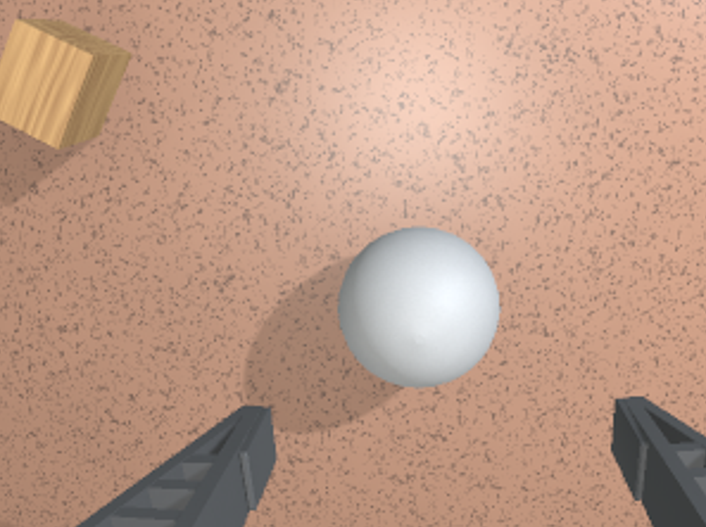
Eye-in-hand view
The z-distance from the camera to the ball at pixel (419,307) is 21.8 cm.
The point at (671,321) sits 26.9 cm from the camera.
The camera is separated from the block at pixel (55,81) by 22.6 cm.
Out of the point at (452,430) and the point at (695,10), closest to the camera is the point at (695,10).
